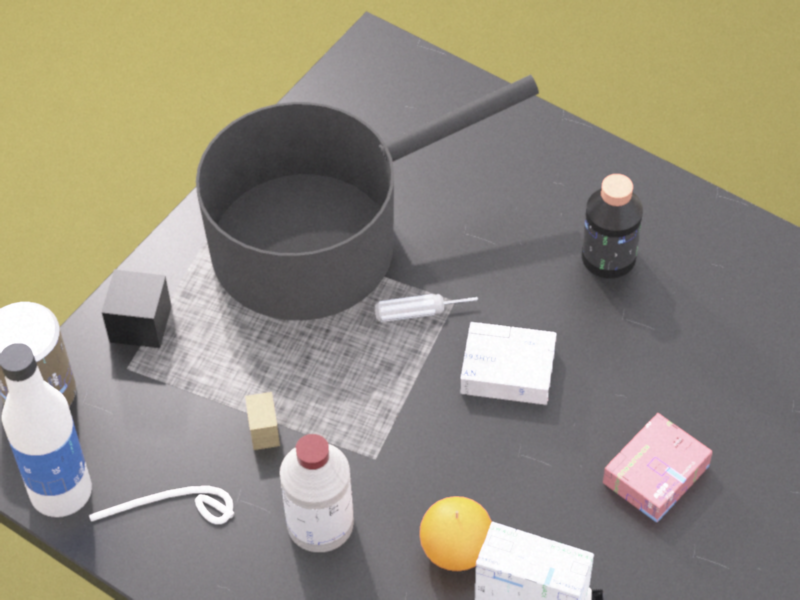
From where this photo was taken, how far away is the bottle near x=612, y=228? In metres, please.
Around 1.87m.

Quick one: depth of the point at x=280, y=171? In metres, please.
2.01m from the camera.

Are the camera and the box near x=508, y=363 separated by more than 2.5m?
no

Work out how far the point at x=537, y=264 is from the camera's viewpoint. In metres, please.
Maybe 1.95m.

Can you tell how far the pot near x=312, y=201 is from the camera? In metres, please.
It's about 2.00m away.

